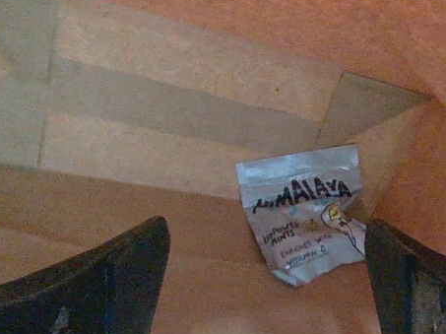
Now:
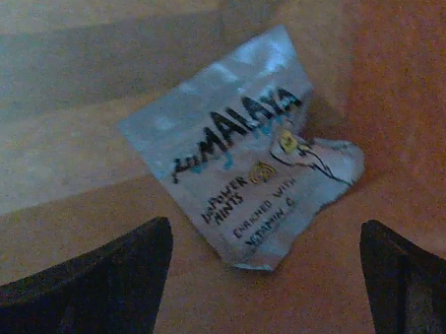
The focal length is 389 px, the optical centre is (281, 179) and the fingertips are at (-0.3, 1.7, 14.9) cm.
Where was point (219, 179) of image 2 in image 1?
[283, 218]
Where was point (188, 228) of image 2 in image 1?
[250, 240]
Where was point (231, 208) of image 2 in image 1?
[285, 237]
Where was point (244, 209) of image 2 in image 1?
[293, 241]
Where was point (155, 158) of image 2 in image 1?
[247, 193]
